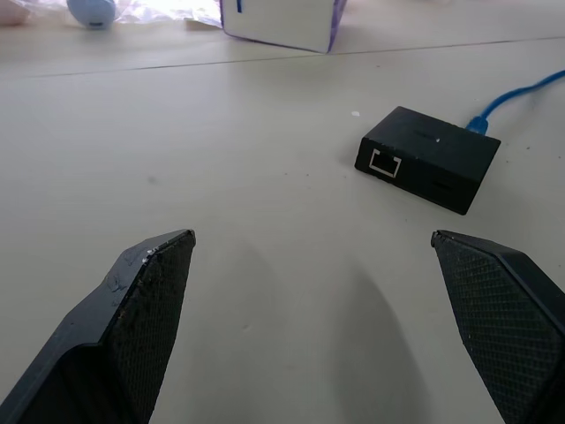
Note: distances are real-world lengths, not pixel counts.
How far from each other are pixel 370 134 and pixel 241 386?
0.125m

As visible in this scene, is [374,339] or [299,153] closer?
[374,339]

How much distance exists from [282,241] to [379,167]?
67 mm

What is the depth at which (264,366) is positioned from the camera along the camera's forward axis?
0.099 m

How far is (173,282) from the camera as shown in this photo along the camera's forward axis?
83mm

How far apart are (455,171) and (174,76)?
0.183 m

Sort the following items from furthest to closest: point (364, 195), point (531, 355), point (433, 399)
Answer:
point (364, 195), point (433, 399), point (531, 355)

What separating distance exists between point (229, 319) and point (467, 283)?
6.7 centimetres

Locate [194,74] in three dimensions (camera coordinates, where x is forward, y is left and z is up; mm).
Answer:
(234, 60, 95)

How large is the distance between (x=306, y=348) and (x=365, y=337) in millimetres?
19

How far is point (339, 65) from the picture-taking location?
0.860ft

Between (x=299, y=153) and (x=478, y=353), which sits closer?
(x=478, y=353)

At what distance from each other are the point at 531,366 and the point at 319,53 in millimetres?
267

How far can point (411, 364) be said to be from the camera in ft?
0.341

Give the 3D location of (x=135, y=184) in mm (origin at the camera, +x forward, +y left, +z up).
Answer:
(149, 64, 13)

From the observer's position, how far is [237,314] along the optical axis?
0.359 ft

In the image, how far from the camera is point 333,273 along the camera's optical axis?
12.5 centimetres

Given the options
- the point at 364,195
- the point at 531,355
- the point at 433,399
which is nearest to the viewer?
the point at 531,355

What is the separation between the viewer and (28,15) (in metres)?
0.257

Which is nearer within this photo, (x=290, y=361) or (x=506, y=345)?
(x=506, y=345)

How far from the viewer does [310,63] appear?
26.1cm

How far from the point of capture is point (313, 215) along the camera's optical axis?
14.6cm

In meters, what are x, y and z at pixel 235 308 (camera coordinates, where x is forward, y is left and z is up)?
(0.110, 0.015, -0.030)
